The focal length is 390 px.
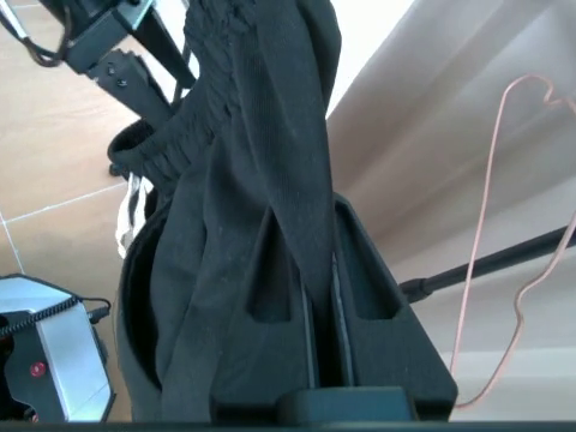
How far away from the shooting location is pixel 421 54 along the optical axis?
2.382 feet

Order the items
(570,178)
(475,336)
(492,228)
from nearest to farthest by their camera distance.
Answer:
(570,178) < (492,228) < (475,336)

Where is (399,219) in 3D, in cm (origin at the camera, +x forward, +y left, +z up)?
(95.9, -26.8, -0.6)

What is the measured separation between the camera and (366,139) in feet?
3.022

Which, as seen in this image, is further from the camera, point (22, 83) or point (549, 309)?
point (22, 83)

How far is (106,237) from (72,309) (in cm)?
37.1

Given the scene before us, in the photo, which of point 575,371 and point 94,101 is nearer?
point 575,371

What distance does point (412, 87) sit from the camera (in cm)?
77.2

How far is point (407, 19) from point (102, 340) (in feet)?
3.594

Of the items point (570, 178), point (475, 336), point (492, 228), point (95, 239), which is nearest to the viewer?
point (570, 178)

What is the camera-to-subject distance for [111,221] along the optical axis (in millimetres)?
1232

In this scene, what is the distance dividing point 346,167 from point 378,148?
0.149 meters

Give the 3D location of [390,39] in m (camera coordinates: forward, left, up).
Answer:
(0.727, -0.189, 0.332)

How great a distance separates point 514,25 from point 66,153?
1277 mm

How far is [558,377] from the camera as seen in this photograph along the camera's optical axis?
0.698 m

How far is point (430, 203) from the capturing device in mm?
857

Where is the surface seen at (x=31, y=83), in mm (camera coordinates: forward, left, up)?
(1306, 895, 463)

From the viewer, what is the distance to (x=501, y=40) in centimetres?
59.3

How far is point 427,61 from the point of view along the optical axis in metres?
0.727

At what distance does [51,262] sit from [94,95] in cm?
62.8

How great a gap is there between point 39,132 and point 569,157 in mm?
1427

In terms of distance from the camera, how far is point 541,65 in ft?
1.832

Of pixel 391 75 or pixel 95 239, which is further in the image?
pixel 95 239
